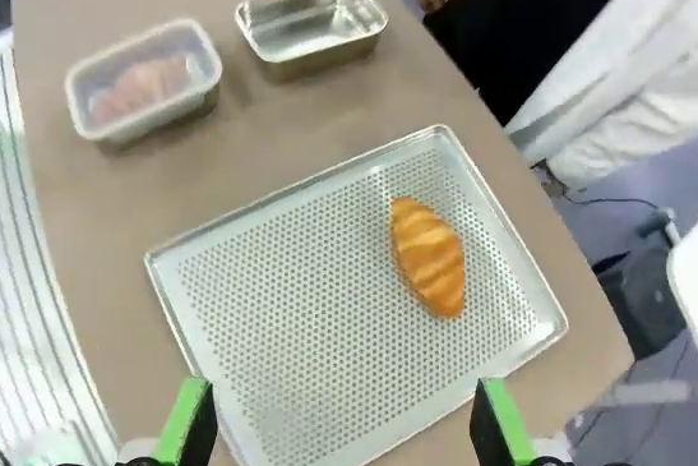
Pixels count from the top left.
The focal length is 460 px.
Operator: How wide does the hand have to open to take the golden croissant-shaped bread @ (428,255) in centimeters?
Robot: 7.6
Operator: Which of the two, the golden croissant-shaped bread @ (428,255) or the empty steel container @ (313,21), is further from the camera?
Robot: empty steel container
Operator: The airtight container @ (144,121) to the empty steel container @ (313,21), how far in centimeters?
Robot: 29.4
